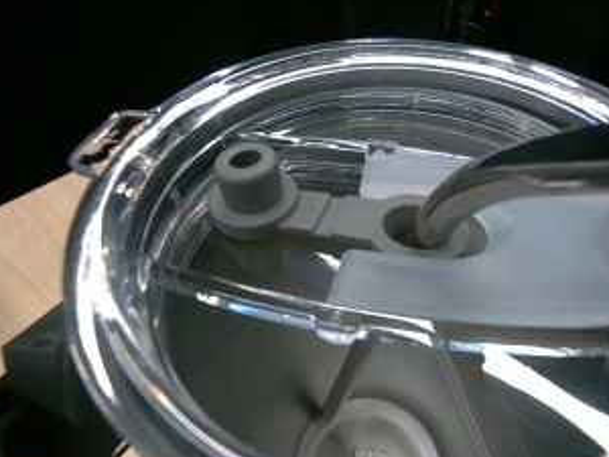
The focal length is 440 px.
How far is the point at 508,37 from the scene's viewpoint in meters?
1.645

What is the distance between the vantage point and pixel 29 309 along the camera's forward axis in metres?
0.437

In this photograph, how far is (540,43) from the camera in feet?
5.155

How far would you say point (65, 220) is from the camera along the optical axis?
1.721 feet

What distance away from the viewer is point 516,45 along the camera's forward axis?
1640 mm

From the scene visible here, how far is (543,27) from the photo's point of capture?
153.6cm
